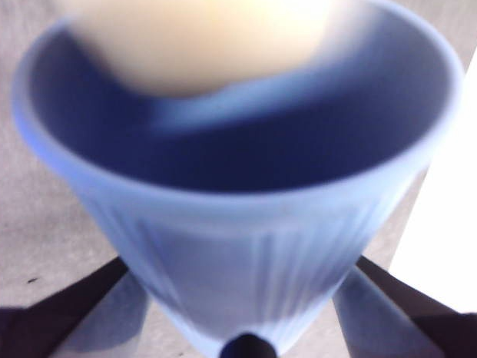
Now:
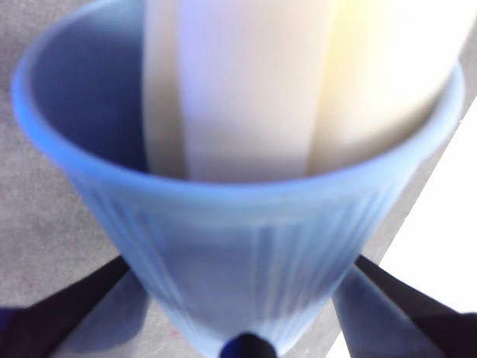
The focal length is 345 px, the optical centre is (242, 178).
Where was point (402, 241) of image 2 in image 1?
[440, 172]
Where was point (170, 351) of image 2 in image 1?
hidden
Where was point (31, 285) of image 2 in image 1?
[5, 227]
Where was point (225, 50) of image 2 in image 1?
out of view
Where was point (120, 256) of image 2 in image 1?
on the gripper
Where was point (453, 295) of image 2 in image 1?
out of view
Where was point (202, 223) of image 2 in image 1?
moved
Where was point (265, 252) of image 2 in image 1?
moved
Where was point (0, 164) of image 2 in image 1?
out of view
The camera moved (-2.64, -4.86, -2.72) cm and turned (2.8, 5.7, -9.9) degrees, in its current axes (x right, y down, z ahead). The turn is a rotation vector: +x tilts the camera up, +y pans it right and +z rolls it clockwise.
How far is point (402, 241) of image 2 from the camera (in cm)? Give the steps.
In image 1: (440, 172)
Lens distortion: small
Corrected for the turn = (440, 172) rotated by (-2.8, -5.7, 9.9) degrees = (394, 218)
Shift in y = 218 - 241 = -23 px
Pixels from centre = 218 - 178 = 40 px
Depth = (focal length × move down - pixels from centre × move ahead) / shift = (345 × (-4.86) - 40 × (-2.72)) / (-23) = (-1676.7 - (-108.8)) / (-23) = -1567.9 / (-23) = 68.2 cm
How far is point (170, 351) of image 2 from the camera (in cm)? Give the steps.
In image 1: hidden, so can't triangulate
Depth by eye ≈ 33.5 cm
